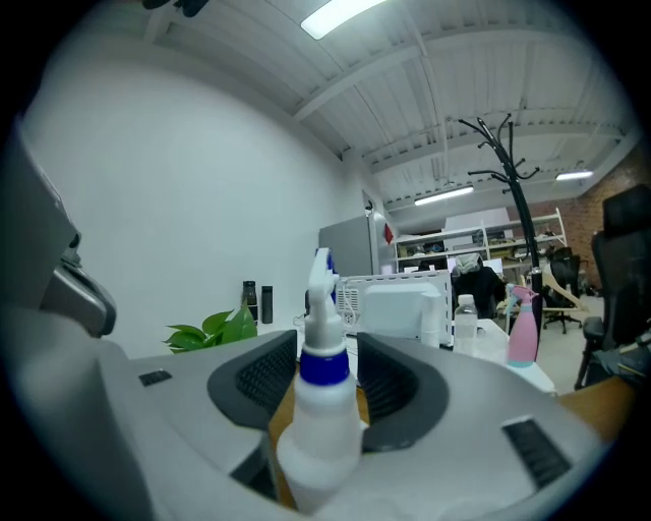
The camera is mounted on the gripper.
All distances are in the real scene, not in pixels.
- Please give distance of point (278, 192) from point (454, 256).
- 271.7 centimeters
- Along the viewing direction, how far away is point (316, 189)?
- 143.4 centimeters
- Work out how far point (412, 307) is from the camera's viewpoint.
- 43.6 centimeters
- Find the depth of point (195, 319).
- 60.3 centimeters
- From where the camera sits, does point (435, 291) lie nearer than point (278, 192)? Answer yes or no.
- Yes
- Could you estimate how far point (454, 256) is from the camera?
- 211.9 centimeters
